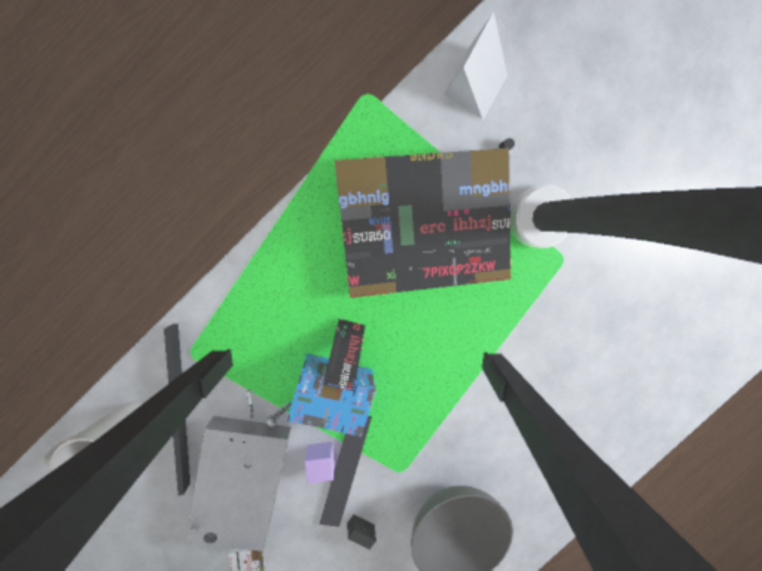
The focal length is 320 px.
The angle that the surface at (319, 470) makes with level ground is 0°.
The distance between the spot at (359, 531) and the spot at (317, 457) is 156 mm.
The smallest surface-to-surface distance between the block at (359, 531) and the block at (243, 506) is 124 mm.
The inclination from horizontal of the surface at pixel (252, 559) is 0°.
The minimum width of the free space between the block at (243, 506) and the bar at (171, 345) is 15 mm.
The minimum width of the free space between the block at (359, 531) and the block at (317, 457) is 105 mm.
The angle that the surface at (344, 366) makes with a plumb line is 44°.
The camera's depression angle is 78°.
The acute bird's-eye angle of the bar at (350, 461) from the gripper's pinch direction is 75°.
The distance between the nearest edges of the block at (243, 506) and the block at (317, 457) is 30 mm.
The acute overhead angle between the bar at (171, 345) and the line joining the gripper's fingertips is 89°.
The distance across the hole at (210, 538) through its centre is 20 mm.
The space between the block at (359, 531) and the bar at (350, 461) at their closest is 12 mm.
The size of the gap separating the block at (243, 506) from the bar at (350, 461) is 78 mm.
